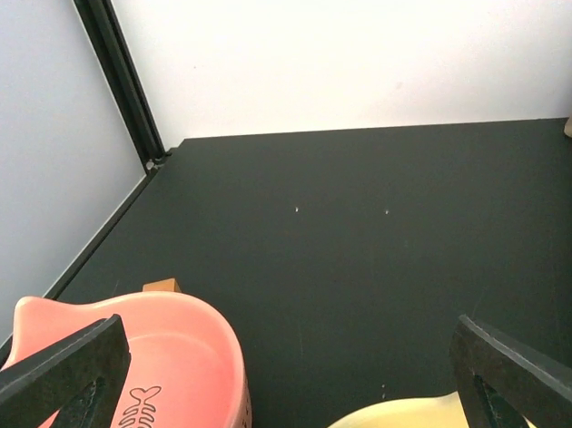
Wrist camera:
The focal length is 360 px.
| range to the surface at 430,215 | 32 cm |
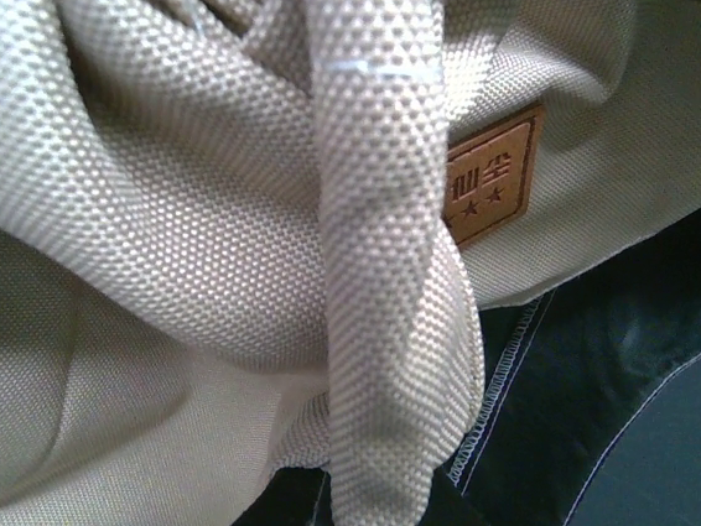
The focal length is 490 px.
| range to the surface at 382,459 | 6 cm |
